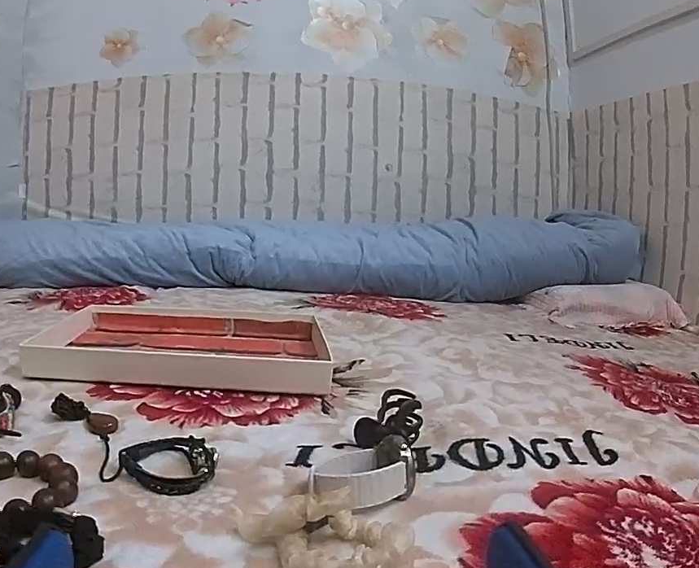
i need the depth for the surface at [617, 482]
Answer in centimeters.
=> about 32.5 cm
Can you tell how far the surface at [379, 565] is from the camera (centimeters)?
=> about 19.9 cm
Which of these is closer to the viewer: the surface at [323, 7] or the surface at [645, 305]?
=> the surface at [645, 305]
The surface at [210, 246]: less than 220 cm from camera?
=> yep
Tell me how far into the scene the surface at [598, 398] sits, measured from the camera. Answer in centimeters.
=> about 53.8 cm
Checking: how far is the surface at [617, 482] from the surface at [210, 246] (centimeters)?
=> about 97.4 cm
If I'm looking through this camera, how far away is the surface at [447, 215] (centimeters)?
=> about 162.5 cm
